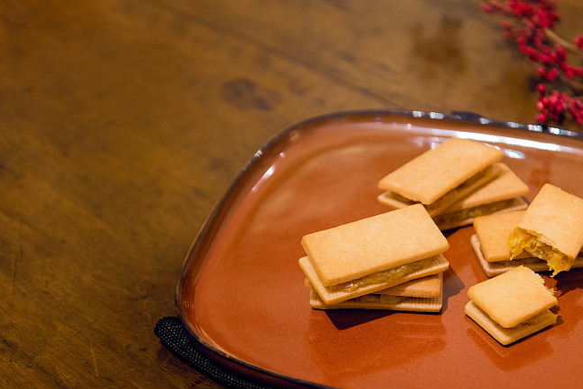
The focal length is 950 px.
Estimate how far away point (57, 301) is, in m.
0.49
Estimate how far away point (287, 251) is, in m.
0.49
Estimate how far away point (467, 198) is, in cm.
48.8
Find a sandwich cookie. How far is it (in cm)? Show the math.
Position in the image: (373, 254)
Edge pixels: (304, 272), (443, 236)
Size in pixels = sqrt((443 - 304)^2 + (272 - 236)^2) = 144 px
Real size: about 6.7 cm
Depth = focal length * real size / size in pixels = 950 * 6.7 / 144 = 44.2 cm
